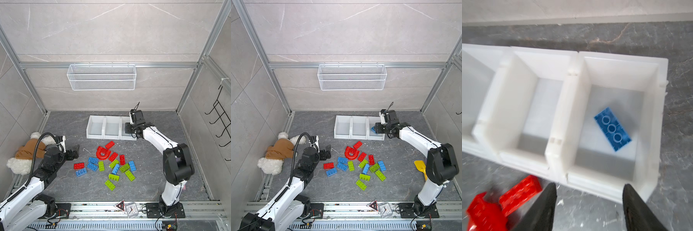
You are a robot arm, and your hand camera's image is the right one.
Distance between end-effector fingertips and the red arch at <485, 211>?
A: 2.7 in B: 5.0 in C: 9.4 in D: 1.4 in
C
